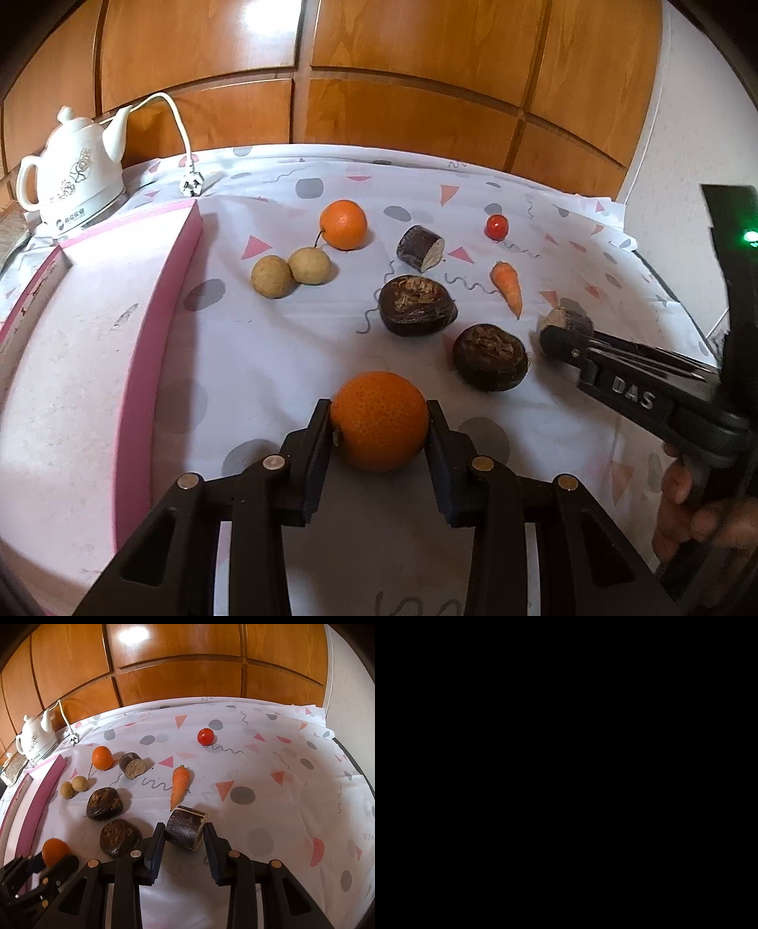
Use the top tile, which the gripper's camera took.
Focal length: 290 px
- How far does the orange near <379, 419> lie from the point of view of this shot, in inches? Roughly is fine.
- 4 inches
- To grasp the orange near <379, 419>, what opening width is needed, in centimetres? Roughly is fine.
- 3 centimetres
